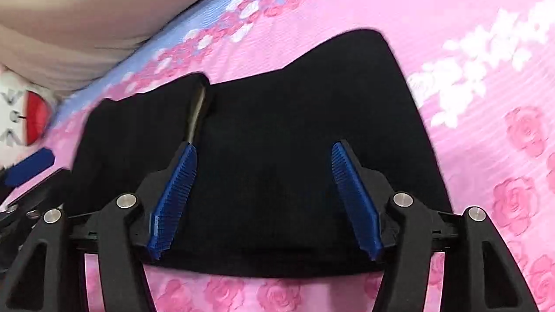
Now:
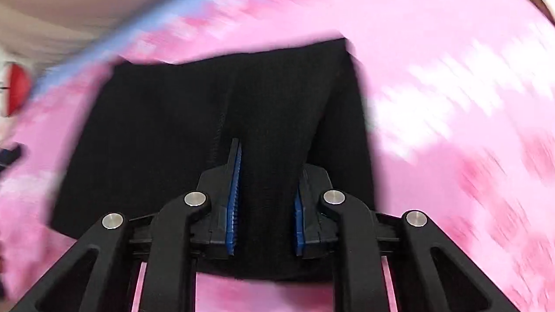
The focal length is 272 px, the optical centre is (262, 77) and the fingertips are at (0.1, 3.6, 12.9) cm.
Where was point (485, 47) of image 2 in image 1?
[507, 12]
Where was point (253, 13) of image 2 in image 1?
[272, 15]
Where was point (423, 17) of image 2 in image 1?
out of view
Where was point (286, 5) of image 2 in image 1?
[303, 2]
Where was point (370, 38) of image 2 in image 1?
[390, 17]
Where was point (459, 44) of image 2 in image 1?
[479, 14]
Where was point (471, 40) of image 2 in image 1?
[491, 8]
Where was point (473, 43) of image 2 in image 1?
[496, 11]
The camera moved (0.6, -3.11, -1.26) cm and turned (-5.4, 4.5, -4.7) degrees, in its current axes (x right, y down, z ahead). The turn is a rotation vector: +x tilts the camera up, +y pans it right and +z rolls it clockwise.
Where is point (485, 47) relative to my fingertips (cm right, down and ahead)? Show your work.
Same point in image 1: (507, 12)
Lens distortion: too large to triangulate
Depth by eye ≈ 19.3 cm
Right of the camera ≈ 21.3 cm
Down from the camera ≈ -2.9 cm
Offset = (right, down, depth) − fingertips = (21.3, -2.9, 19.3) − (0.1, 3.6, 12.9) = (21.2, -6.5, 6.4) cm
Between the fingers? no
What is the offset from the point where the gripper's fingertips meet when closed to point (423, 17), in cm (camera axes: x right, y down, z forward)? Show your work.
Same point in image 1: out of view, so can't triangulate
Depth by eye ≈ 24.7 cm
Right of the camera ≈ 17.1 cm
Down from the camera ≈ -6.3 cm
Offset = (right, down, depth) − fingertips = (17.1, -6.3, 24.7) − (0.1, 3.6, 12.9) = (17.0, -9.9, 11.8) cm
Between the fingers? no
